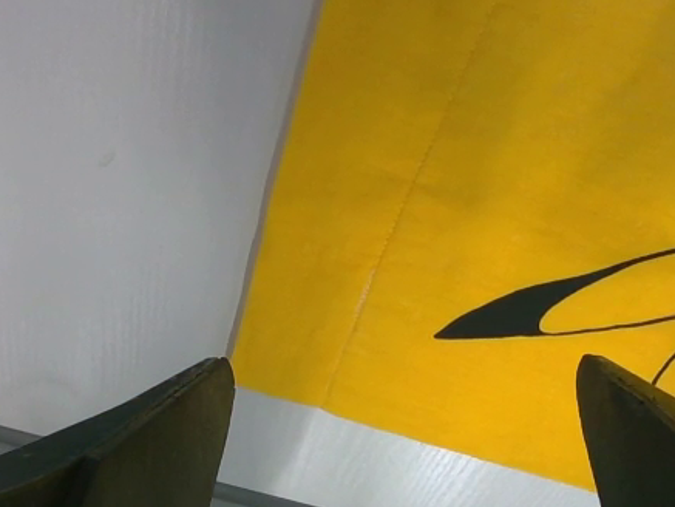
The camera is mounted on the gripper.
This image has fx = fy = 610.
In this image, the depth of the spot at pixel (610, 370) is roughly 4.8 in.
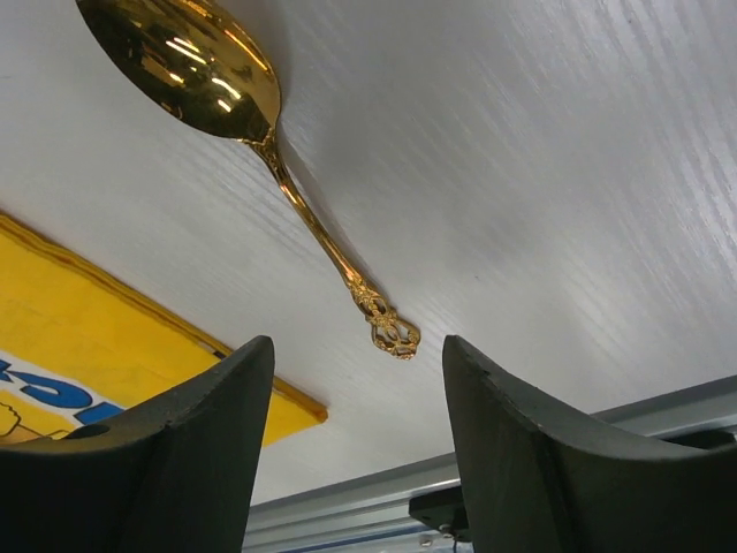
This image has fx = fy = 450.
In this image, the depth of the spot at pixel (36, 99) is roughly 5.2 in.
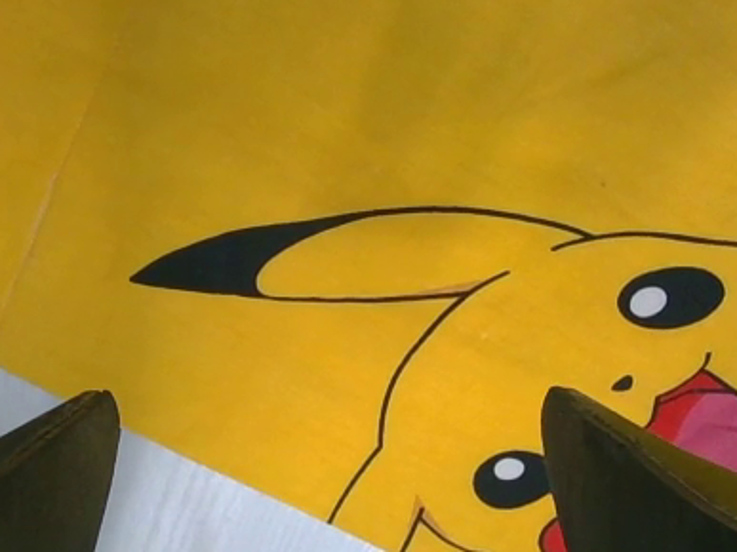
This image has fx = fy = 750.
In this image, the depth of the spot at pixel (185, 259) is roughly 8.7 in.
